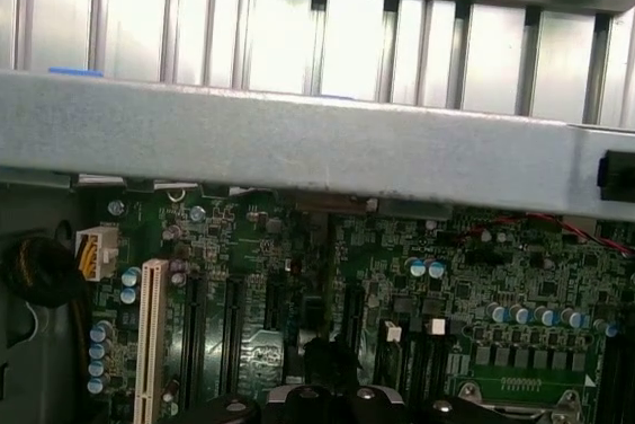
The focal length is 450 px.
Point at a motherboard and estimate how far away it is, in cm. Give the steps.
Location: (497, 309)
Edges: (93, 311), (628, 319)
Size in the image = sqrt((628 - 93)^2 + (319 - 311)^2) = 535 px
True size: about 28.4 cm
Distance = focal length * true size / size in the image = 450 * 28.4 / 535 = 23.9 cm
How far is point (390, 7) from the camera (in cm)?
24.3
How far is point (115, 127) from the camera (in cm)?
7.6
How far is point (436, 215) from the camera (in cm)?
12.1
